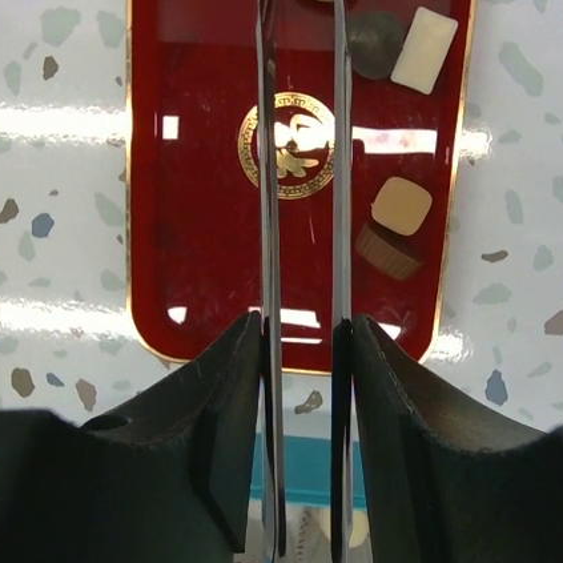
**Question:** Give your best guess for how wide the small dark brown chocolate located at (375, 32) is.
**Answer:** roughly 2.6 cm

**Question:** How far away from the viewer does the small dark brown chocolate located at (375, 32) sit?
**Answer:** That's 24.7 cm.

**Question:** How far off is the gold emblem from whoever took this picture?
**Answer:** It's 27.7 cm away.

